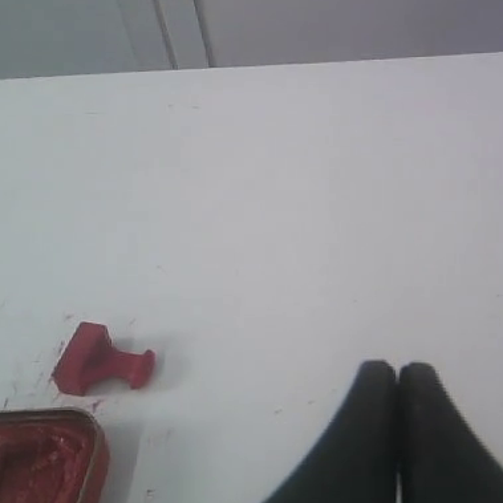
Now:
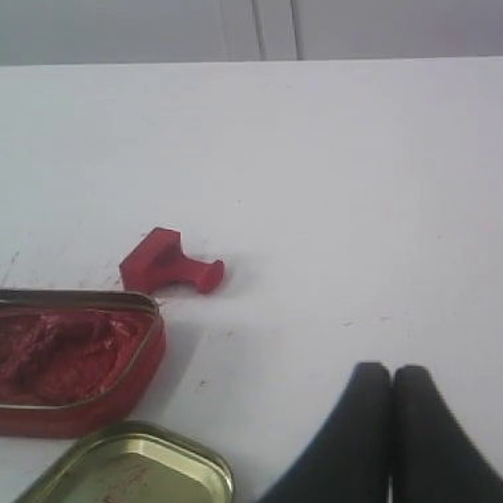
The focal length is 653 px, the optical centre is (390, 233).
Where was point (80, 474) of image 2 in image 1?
out of view
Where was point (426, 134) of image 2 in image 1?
[337, 167]
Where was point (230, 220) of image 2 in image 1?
[153, 292]
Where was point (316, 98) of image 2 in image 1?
[224, 121]
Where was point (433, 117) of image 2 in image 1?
[342, 144]
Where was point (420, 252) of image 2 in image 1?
[339, 320]
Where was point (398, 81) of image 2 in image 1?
[305, 94]
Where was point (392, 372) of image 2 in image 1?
on the gripper
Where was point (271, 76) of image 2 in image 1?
[173, 90]
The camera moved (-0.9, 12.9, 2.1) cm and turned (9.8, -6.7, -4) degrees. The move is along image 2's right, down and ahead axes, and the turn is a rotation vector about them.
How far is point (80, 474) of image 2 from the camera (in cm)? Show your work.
Match in image 1: out of view, so can't triangulate
Estimated depth ≈ 30.4 cm
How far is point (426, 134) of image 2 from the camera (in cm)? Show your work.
Match in image 1: (337, 167)
Lens distortion: small
Corrected for the turn = (337, 167) rotated by (-9.8, 6.7, 4) degrees = (414, 278)
Shift in y = 278 - 134 = 144 px
Pixels from centre = 278 - 233 = 45 px
Depth = (focal length · move down - pixels from centre · move ahead) / shift = (653 · 12.9 - 45 · 2.1) / 144 = (8423.7 - 94.5) / 144 = 8329.2 / 144 = 57.8 cm
